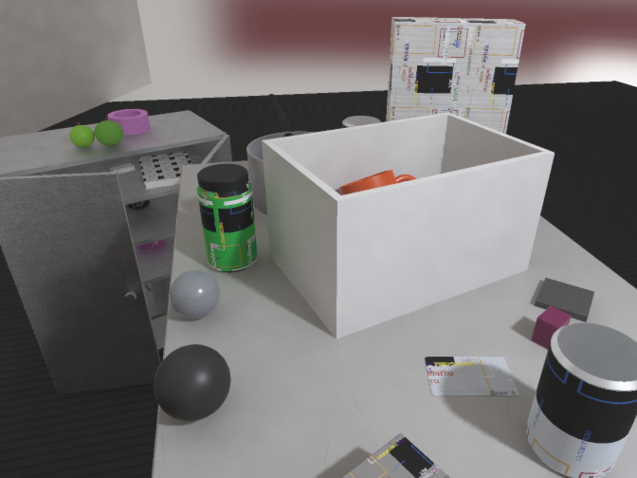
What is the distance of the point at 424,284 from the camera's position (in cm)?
57.5

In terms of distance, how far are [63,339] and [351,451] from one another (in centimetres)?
129.5

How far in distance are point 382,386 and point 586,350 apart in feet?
0.643

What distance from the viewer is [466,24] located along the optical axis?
28.10 inches

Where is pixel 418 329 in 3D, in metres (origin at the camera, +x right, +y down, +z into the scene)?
(0.115, 0.104, 0.559)

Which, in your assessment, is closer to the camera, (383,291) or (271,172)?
(383,291)

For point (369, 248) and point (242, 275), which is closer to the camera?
point (369, 248)

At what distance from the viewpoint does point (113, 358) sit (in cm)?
152.3

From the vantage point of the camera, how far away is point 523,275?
651 mm

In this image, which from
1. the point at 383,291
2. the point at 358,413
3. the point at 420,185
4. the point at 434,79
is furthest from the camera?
the point at 434,79

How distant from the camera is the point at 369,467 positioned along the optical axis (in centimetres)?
35.9

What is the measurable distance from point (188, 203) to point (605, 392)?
695mm

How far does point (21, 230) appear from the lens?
4.231ft

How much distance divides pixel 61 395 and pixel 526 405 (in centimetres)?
151.8

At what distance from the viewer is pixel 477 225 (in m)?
0.572

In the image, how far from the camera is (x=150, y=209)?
1.708 metres

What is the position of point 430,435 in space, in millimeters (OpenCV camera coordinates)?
(101, 176, 433)
